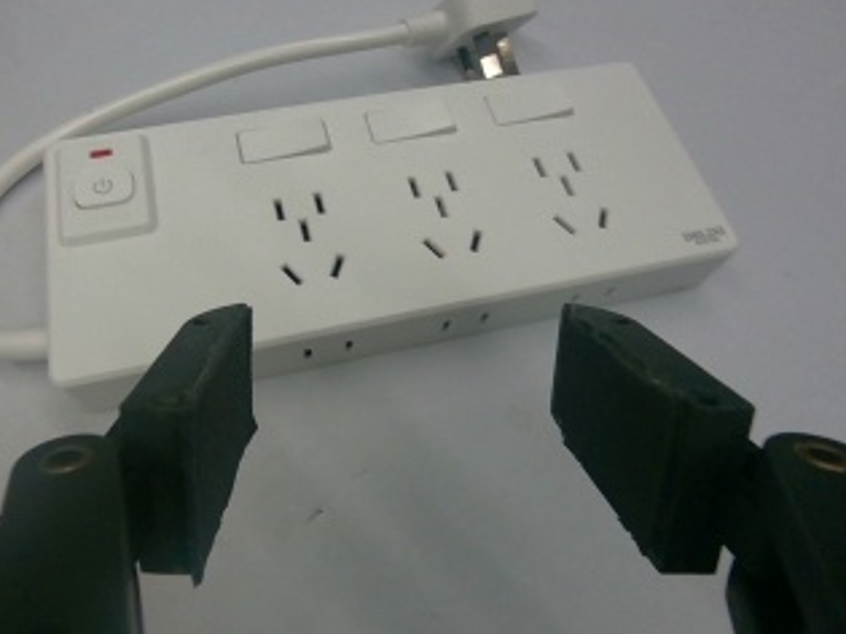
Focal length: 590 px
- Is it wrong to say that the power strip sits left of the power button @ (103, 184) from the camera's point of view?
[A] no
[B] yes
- [B]
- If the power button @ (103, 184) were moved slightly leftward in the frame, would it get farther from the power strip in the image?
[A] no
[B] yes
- [B]
